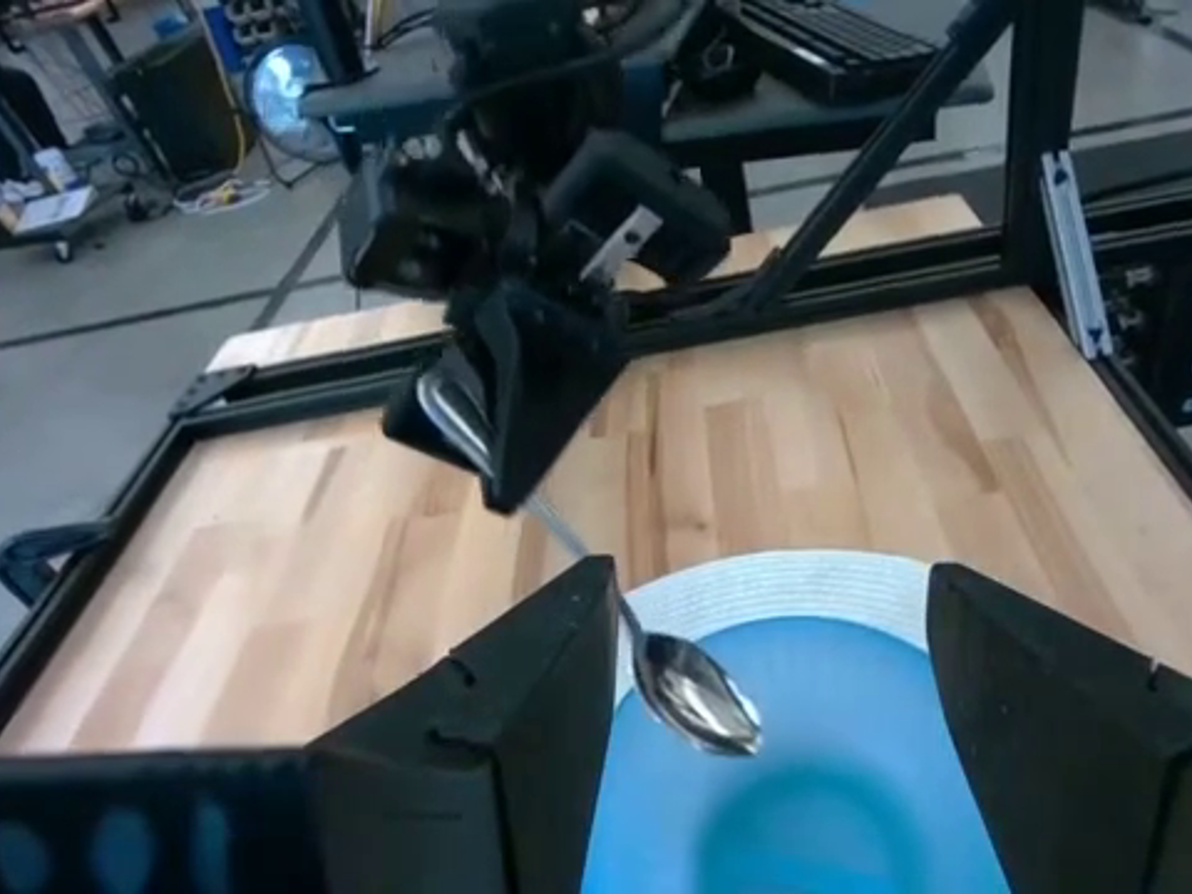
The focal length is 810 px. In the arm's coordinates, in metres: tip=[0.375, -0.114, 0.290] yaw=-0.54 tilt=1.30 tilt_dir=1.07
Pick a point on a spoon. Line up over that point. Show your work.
Spoon: at (686, 686)
Going straight down, the gripper lands: below the picture
Error right in the picture ≈ -0.037 m
Error up in the picture ≈ 0.099 m
Picture right, in the arm's axes = (cos(yaw), sin(yaw)) = (cos(-0.54), sin(-0.54)) = (0.858, -0.514)
Picture up, in the arm's axes = (-sin(yaw), cos(yaw)) = (0.514, 0.858)
Move = error right × picture right + error up × picture up = -0.037 × (0.858, -0.514) + 0.099 × (0.514, 0.858) = (0.019, 0.104) m
Goal = tip + move = (0.375, -0.114) + (0.019, 0.104) = (0.394, -0.010) m
Length of the move = √(0.019² + 0.104²) = 0.106 m
Lined up already (within 0.02 m)? 0.106 ≥ 0.02, so no
